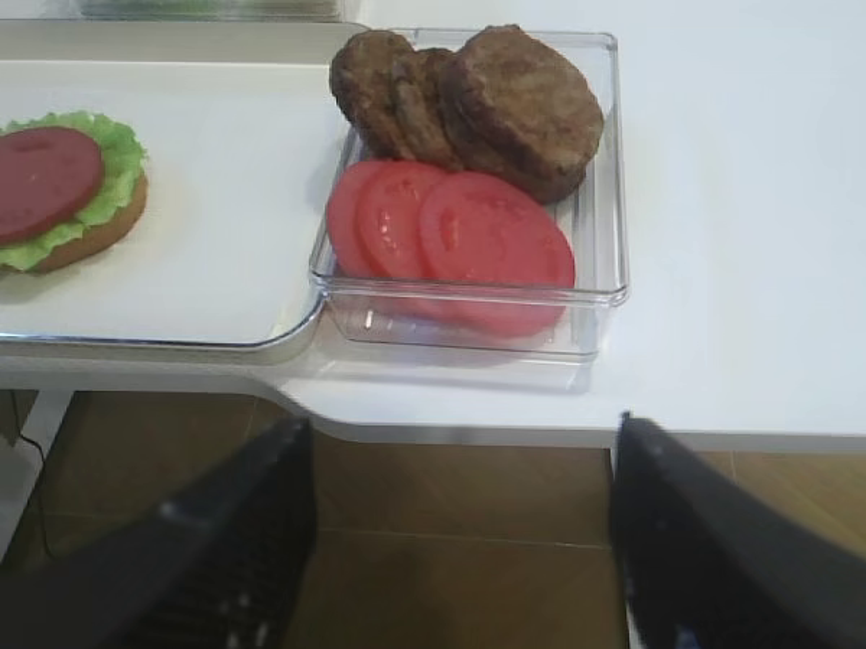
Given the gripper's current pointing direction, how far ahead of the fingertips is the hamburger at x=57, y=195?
0.240 m in the pointing direction.
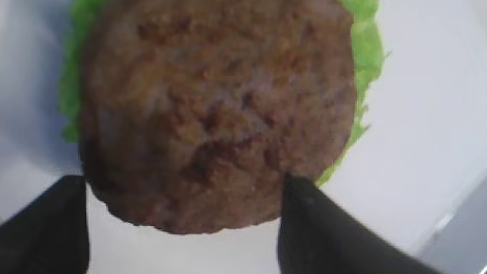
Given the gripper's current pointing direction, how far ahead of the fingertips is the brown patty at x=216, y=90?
0.033 m in the pointing direction.
